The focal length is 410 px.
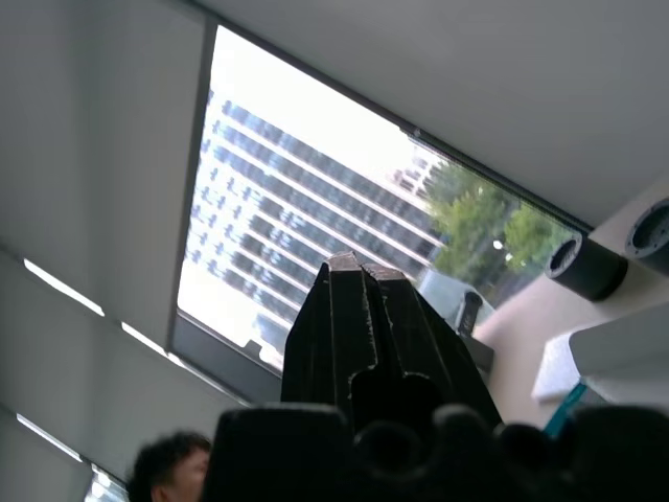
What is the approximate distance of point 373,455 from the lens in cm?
6.1

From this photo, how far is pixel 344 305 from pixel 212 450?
0.102ft

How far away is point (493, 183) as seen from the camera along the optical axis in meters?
1.049

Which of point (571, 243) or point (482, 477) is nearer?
point (482, 477)

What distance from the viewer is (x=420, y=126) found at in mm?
1022

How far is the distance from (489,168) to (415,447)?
103.9 centimetres

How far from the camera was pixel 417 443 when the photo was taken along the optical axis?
0.200 feet

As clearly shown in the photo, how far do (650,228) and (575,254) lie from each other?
9.5 centimetres

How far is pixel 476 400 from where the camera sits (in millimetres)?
68

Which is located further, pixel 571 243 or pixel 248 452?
pixel 571 243

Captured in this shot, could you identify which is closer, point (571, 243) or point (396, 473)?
point (396, 473)

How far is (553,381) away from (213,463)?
575 mm

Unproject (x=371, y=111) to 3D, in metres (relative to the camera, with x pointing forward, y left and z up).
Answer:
(1.067, -0.112, 0.362)

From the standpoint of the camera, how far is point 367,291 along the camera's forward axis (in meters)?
0.078

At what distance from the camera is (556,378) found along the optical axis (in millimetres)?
520

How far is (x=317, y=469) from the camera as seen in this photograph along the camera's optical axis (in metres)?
0.053

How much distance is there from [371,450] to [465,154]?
1.037 meters

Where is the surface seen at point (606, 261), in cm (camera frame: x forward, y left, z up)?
(53.2, -36.4, -1.4)

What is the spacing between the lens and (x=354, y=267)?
0.085 metres

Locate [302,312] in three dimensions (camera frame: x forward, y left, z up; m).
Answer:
(0.077, 0.005, -0.011)
